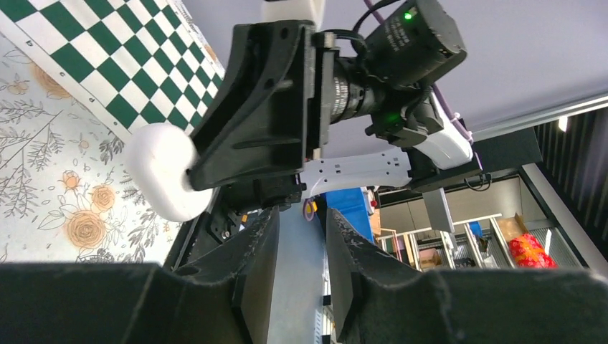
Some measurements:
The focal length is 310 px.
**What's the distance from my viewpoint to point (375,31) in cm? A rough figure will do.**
25 centimeters

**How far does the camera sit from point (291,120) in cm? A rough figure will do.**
22 centimeters

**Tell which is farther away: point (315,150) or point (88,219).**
point (88,219)

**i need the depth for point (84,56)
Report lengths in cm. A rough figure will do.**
38 centimeters

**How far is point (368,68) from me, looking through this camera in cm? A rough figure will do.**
26 centimeters

